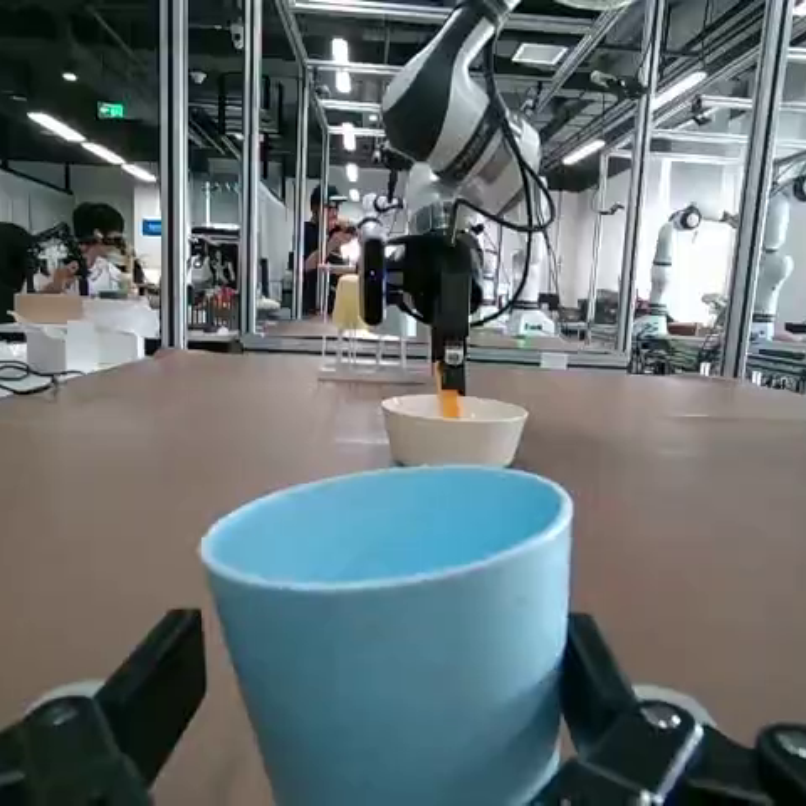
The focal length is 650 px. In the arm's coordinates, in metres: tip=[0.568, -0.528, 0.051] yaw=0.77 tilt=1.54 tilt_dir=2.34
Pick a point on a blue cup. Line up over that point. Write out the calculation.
Blue cup: pixel (385, 689)
Going straight down, the gripper lands: below the image
Gap right in the image ≈ 0.003 m
Gap up in the image ≈ -0.050 m, ignoring height (the point only appears above the landing spot because of the viewpoint)
Image right, in the arm's axes = (cos(yaw), sin(yaw)) = (cos(0.77), sin(0.77)) = (0.718, 0.696)
Image up, in the arm's axes = (-sin(yaw), cos(yaw)) = (-0.696, 0.718)
Move = gap right × image right + gap up × image up = 0.003 × (0.718, 0.696) + (-0.050) × (-0.696, 0.718) = (0.037, -0.034) m
Goal = tip + move = (0.568, -0.528) + (0.037, -0.034) = (0.605, -0.562) m
Length of the move = √(0.037² + (-0.034)²) = 0.050 m
Already lined up (within 0.02 m)? 0.050 ≥ 0.02, so no
